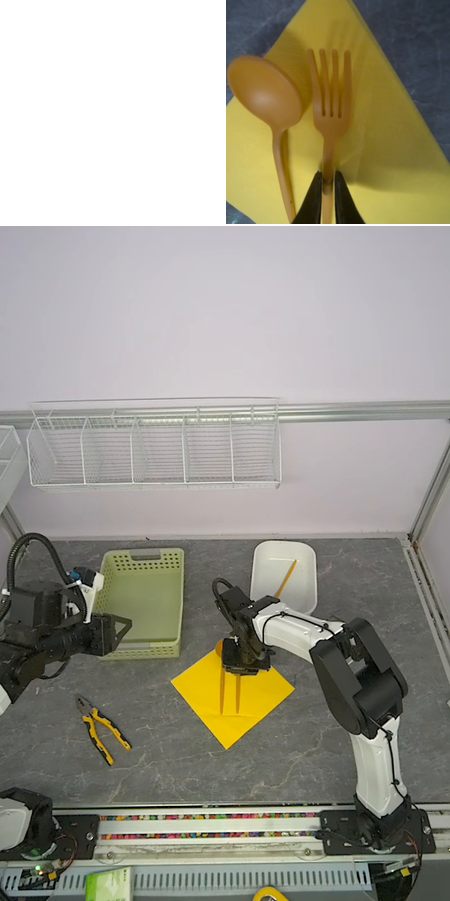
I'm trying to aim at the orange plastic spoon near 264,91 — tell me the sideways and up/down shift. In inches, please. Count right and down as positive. (-1.3, -2.6)
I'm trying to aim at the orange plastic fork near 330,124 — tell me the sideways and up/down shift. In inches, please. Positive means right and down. (+0.1, -1.8)
